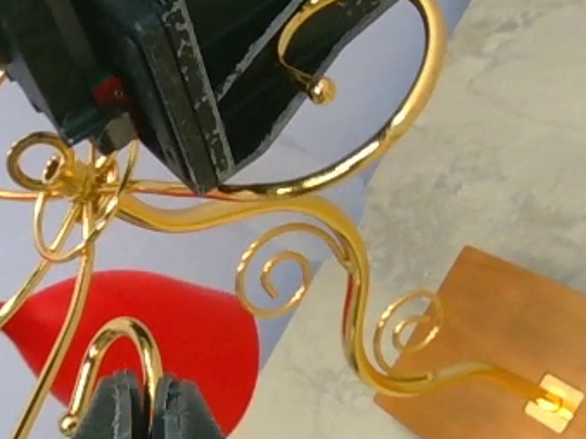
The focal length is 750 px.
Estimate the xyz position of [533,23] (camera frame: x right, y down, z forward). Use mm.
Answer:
(168, -140, 579)

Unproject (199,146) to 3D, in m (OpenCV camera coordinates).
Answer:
(-0.021, -0.016, 0.164)

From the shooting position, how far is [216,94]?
16.7 cm

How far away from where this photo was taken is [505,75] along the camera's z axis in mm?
577

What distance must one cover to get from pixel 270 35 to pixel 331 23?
0.062 ft

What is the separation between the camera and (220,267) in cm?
60.9

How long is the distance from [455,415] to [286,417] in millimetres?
160

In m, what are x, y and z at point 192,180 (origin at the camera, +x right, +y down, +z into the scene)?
(-0.023, -0.009, 0.168)

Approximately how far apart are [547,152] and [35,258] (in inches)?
14.03

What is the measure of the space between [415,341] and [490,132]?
16.7 cm

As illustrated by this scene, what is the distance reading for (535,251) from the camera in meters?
0.494

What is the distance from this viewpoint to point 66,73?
159mm

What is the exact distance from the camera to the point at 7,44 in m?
0.156

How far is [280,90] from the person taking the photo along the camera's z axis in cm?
18.1

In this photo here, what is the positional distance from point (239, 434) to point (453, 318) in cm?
21.5

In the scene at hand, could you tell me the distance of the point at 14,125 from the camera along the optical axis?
501mm

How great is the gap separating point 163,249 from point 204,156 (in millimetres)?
426

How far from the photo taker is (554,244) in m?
0.488
